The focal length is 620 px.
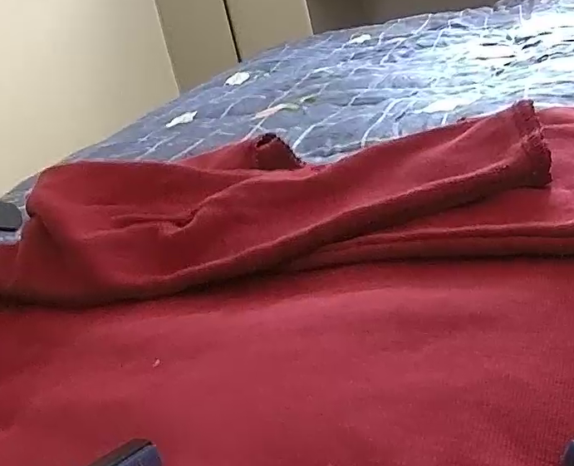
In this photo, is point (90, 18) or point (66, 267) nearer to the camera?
point (66, 267)

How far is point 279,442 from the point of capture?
0.16 m

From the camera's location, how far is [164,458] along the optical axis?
0.16 metres

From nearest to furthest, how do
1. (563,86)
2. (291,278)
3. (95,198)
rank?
1. (291,278)
2. (95,198)
3. (563,86)

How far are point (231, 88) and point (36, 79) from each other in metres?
0.92

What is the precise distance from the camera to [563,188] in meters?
0.26

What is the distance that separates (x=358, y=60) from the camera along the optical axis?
36.09 inches

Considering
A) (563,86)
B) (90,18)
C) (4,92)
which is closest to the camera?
(563,86)

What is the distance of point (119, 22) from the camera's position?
187.9 cm

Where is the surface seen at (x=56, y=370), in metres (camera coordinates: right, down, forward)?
(-0.104, 0.059, 0.259)

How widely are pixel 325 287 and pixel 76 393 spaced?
11.0cm

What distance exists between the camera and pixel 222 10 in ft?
6.43

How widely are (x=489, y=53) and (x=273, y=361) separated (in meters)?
0.65

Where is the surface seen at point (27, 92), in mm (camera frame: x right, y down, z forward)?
(-711, -391, 1566)

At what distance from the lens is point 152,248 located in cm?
33.2

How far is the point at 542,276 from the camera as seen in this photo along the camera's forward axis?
210 millimetres

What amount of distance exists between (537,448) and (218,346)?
0.13 m

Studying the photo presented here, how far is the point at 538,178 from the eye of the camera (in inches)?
10.33

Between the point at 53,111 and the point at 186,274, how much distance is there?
1531 millimetres

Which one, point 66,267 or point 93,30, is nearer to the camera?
point 66,267

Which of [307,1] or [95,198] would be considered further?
[307,1]

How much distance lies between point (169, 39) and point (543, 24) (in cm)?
152.0

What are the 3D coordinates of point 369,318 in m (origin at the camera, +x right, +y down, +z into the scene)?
(0.028, 0.030, 0.213)
